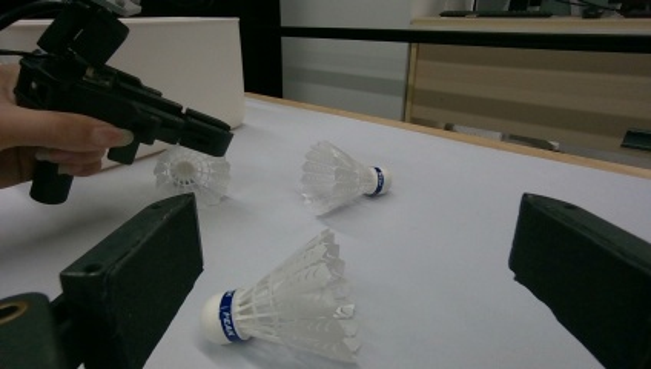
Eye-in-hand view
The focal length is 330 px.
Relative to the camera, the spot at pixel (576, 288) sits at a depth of 7.6 centimeters.
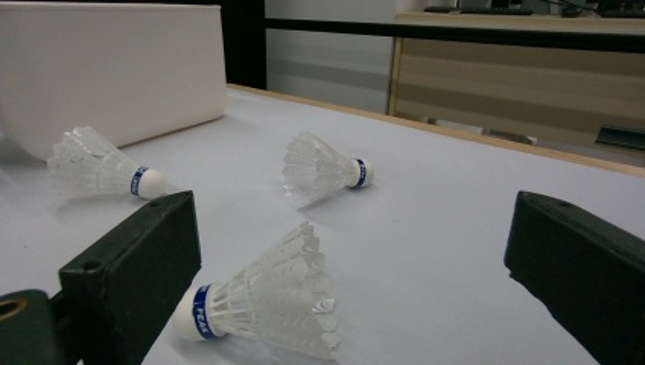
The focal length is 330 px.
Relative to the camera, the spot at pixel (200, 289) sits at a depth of 16.1 centimeters.
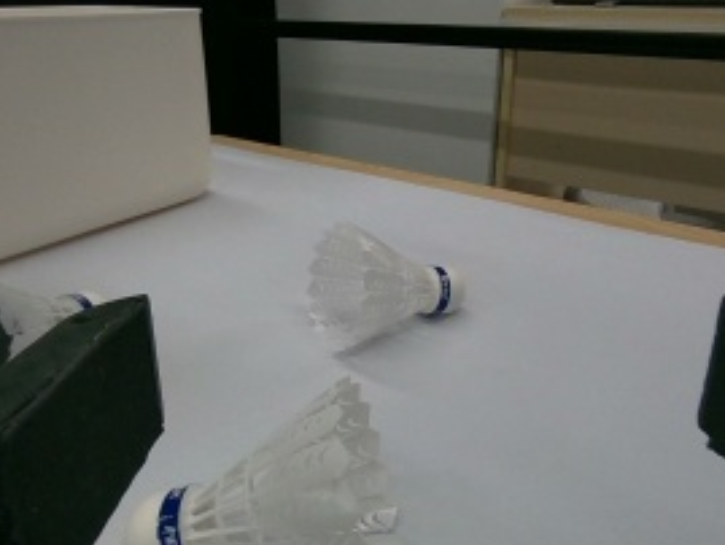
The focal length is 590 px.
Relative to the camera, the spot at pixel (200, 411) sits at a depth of 24.6 centimeters.
